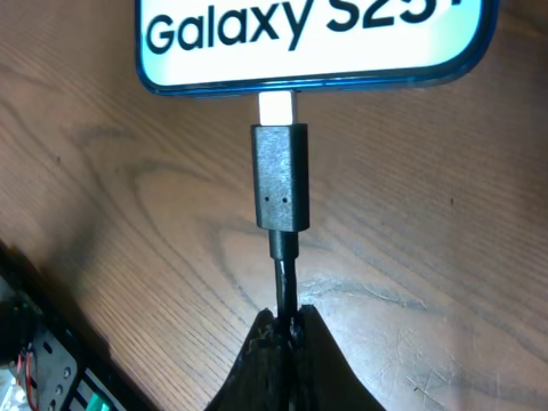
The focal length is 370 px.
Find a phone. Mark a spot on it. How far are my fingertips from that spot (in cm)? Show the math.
Where the fingertips would meet: at (276, 340), depth ~ 9.5 cm
Phone: at (220, 47), depth ~ 8.1 cm
Ahead = object depth - fingertip depth = 8.1 - 9.5 = -1.4 cm
Right of the fingertips ~ -1.2 cm
Down from the fingertips ~ -6.9 cm
Total distance = sqrt(ahead**2 + right**2 + down**2) = sqrt((-1.4)**2 + (-1.2)**2 + (-6.9)**2) = 7.1 cm
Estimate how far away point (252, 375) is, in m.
0.064
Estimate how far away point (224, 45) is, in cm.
8.1
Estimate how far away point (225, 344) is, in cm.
30.2
